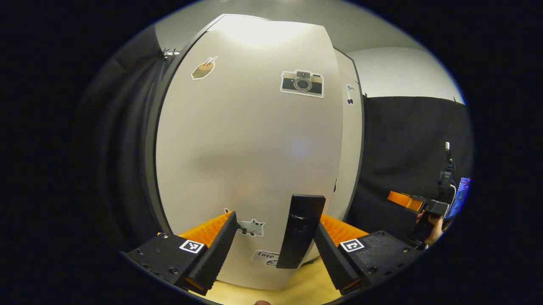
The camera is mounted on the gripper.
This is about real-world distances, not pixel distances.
Point (354, 74) lies at a distance from point (348, 103) of about 15.7 centimeters.
Point (354, 74) has a depth from the camera of 30.5 centimeters.
The range from the camera to point (348, 103) is 28.9 centimeters.
